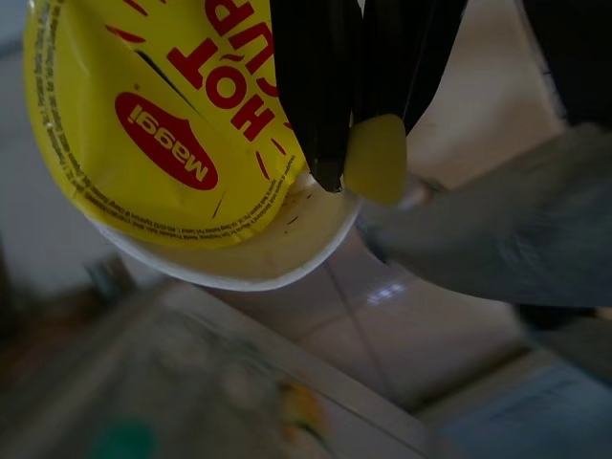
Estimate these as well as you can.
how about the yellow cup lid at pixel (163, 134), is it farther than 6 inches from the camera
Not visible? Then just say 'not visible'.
No.
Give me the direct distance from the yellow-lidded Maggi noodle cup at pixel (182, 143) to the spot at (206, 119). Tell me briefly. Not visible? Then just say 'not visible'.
0.4 inches or so.
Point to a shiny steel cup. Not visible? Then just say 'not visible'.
not visible
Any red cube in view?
No.
